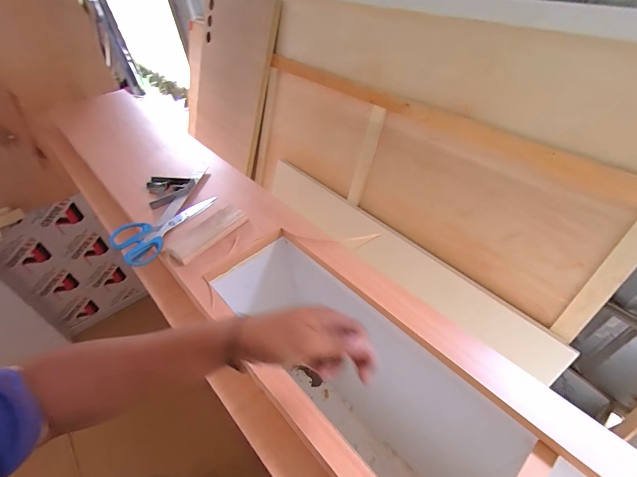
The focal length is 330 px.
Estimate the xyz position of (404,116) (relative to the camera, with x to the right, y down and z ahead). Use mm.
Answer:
(334, -472, 1278)

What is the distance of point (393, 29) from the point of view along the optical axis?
1.07m

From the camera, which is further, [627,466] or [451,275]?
[451,275]

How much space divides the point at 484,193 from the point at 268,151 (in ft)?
4.81

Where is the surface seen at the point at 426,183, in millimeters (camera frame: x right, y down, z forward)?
(410, -209, 1259)

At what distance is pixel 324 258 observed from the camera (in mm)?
575

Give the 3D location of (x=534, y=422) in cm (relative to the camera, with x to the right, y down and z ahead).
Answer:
(25.0, 21.3, 38.4)

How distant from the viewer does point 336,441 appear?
15.00 inches

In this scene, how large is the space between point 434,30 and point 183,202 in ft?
2.94

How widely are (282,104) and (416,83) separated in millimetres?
923

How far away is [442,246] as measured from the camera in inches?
48.56

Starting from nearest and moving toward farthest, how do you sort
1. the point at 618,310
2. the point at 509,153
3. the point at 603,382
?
the point at 509,153
the point at 618,310
the point at 603,382

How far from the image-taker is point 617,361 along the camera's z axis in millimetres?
1191

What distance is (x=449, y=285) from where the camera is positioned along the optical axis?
48.17 inches

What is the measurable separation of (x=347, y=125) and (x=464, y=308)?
92.7 cm

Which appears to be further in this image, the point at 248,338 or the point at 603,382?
the point at 603,382

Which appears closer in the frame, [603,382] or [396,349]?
[396,349]

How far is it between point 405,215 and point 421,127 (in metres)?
0.34

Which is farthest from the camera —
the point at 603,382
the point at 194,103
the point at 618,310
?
the point at 194,103

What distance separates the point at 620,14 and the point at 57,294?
236.4cm

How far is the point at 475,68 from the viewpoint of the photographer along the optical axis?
3.352 ft

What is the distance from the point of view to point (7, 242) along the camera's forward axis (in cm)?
143.3

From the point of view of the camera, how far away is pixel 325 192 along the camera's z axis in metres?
1.62
